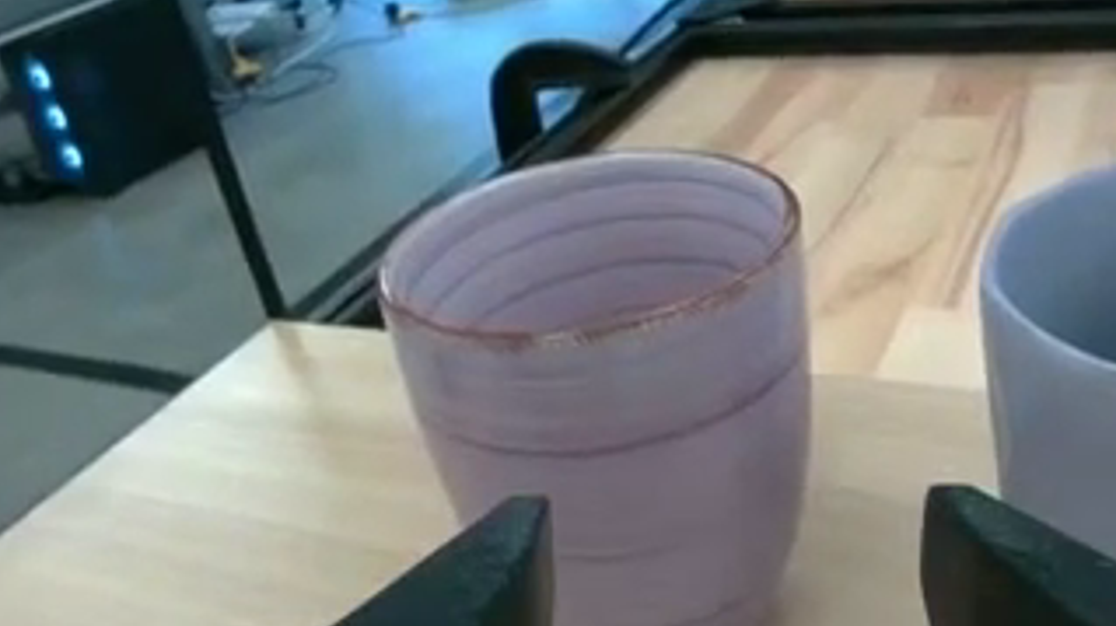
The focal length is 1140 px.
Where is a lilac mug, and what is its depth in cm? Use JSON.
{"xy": [589, 431], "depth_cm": 20.8}
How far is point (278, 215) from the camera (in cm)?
301.9
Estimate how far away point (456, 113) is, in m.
3.543
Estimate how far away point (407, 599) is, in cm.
8.0
